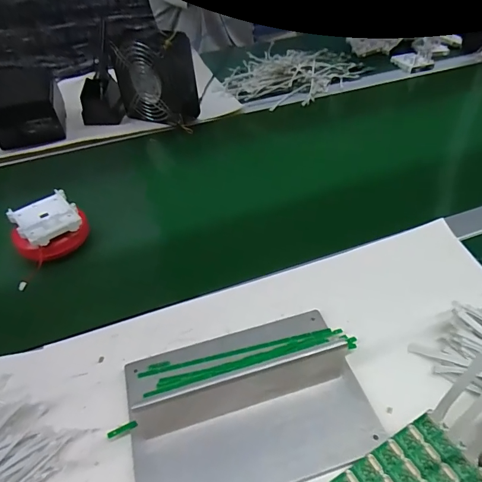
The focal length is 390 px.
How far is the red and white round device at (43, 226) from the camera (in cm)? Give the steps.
Edges: (13, 244), (84, 213)
True size ≈ 9.7 cm
Apparent size = √((84 − 13)² + (244 − 213)²) = 77 px
Depth = focal length × true size ÷ apparent size = 390 × 9.7 ÷ 77 = 49.1 cm
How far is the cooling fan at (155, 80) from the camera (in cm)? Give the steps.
Edges: (156, 31), (156, 122)
True size ≈ 16.8 cm
Apparent size = 122 − 31 = 91 px
Depth = focal length × true size ÷ apparent size = 390 × 16.8 ÷ 91 = 72.0 cm
